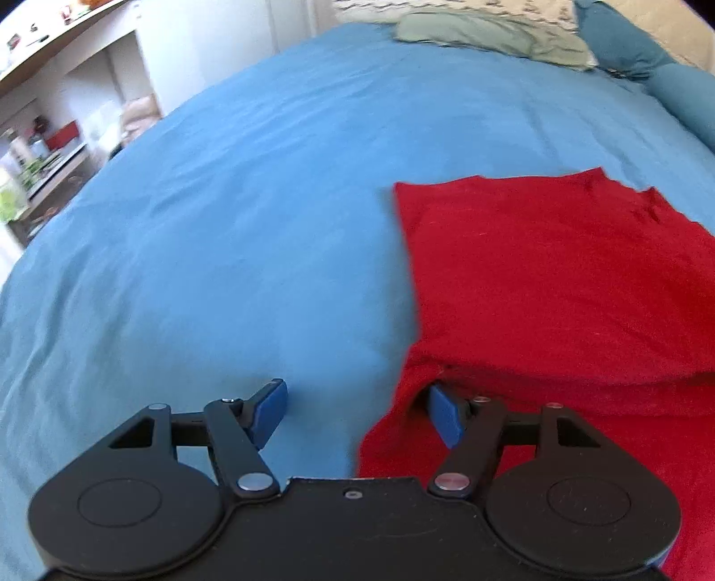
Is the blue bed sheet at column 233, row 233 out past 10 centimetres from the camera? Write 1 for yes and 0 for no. 1
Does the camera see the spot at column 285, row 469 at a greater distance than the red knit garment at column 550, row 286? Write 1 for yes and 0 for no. 0
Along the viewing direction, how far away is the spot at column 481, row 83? That's 43.3 centimetres.
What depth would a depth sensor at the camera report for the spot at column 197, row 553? About 4.0 centimetres from the camera.
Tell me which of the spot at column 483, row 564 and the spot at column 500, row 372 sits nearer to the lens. The closer one is the spot at column 483, row 564.
